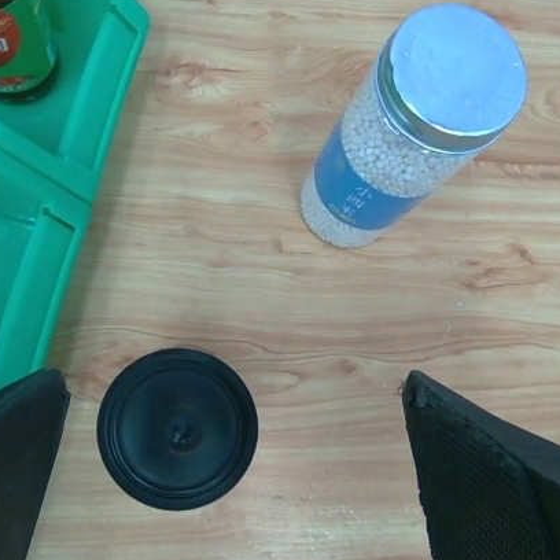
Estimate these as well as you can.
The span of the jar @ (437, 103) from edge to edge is 0.053 m.
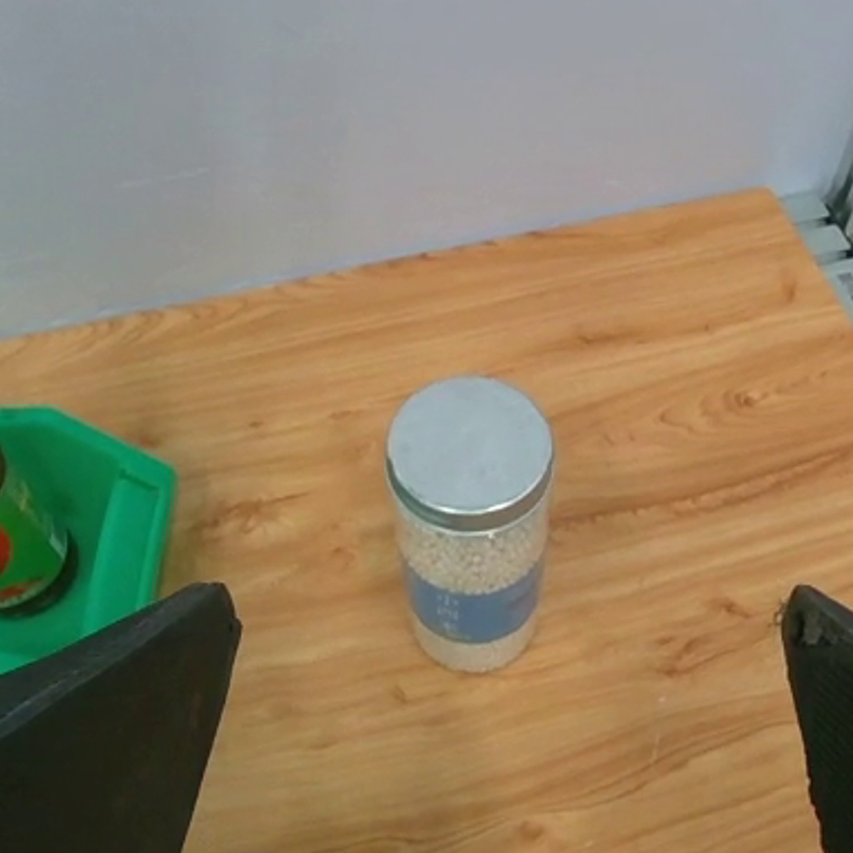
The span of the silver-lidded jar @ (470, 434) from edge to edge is 0.051 m.
